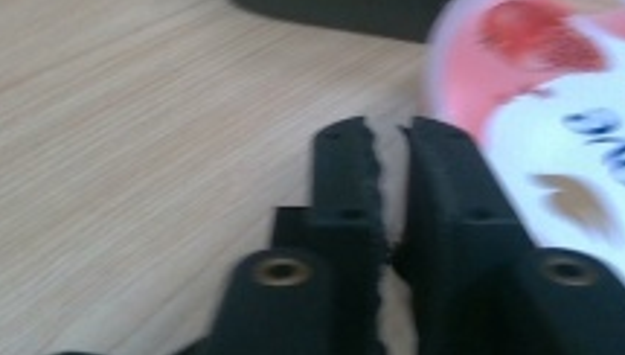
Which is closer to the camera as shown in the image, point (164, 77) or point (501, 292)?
point (501, 292)

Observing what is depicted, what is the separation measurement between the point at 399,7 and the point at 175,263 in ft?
0.388

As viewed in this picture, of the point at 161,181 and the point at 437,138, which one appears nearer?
the point at 437,138

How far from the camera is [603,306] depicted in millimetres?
65

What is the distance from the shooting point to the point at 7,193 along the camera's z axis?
0.197 metres

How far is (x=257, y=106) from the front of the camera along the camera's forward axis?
8.57 inches

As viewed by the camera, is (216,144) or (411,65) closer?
(216,144)

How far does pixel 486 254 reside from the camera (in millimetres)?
77

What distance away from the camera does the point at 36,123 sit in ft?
0.693

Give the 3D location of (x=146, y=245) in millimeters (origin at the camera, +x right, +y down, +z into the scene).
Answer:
(-49, 20, 188)

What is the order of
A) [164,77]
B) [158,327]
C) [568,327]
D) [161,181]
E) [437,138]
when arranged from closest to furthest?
[568,327], [437,138], [158,327], [161,181], [164,77]

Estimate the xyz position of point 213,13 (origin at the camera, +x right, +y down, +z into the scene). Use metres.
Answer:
(-0.038, -0.063, 0.242)

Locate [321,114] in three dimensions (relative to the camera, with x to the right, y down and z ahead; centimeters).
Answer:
(0.3, -2.2, 21.7)

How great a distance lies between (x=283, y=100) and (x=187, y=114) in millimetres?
33

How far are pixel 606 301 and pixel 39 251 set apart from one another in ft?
0.537

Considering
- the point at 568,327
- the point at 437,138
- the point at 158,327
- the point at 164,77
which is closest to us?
the point at 568,327

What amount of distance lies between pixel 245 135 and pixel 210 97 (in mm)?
21

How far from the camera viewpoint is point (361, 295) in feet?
0.264

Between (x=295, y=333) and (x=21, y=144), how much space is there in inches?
6.77

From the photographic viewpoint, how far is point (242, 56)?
0.230m

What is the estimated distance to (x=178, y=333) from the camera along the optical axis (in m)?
0.175

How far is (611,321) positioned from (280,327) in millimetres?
33

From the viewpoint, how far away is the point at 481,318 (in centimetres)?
8.0
